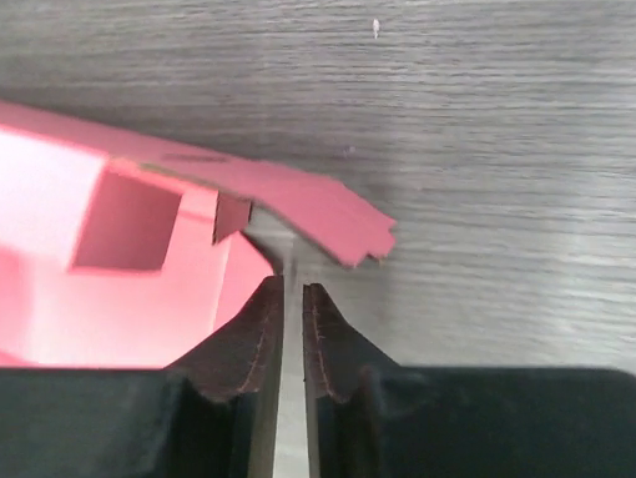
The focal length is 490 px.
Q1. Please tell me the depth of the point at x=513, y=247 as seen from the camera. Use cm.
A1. 15.3

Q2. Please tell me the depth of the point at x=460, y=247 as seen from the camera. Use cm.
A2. 15.7

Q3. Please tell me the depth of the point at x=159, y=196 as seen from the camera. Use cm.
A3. 11.1

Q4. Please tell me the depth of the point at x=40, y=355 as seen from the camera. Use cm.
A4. 20.3

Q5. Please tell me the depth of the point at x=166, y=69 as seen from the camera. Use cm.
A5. 17.0

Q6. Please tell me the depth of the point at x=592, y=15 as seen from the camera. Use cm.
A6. 13.8

